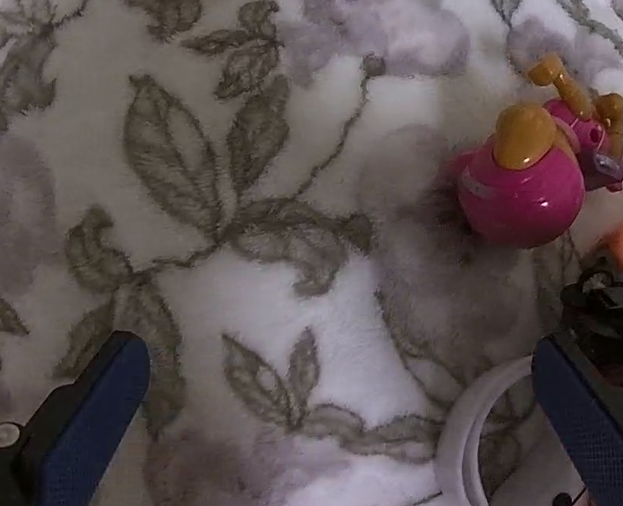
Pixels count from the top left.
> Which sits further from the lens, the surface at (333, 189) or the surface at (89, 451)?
My answer is the surface at (333, 189).
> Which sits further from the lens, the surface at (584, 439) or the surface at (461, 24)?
My answer is the surface at (461, 24).
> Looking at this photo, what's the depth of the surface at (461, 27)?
About 155 millimeters from the camera.
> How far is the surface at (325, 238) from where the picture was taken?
It's 137 millimeters away.
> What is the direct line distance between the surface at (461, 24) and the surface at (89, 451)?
Around 177 millimeters, point to point.
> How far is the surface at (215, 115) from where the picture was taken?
138 millimeters.
